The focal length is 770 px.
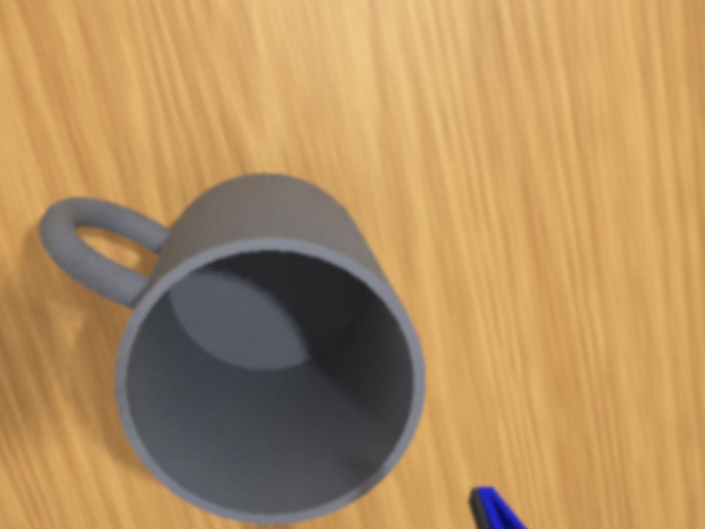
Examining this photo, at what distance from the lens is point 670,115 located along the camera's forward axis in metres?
0.30

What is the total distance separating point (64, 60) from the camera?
0.26 metres

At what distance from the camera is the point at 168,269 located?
0.19 metres

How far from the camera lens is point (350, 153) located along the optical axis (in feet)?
0.94

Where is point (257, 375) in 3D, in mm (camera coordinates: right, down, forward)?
(-38, 42, 294)

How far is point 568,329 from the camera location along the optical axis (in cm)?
31.5

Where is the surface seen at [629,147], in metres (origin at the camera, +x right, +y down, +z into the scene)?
(0.098, -0.043, 0.298)

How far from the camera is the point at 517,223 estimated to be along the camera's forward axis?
300mm

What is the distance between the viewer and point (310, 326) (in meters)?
0.30

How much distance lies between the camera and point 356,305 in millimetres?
297
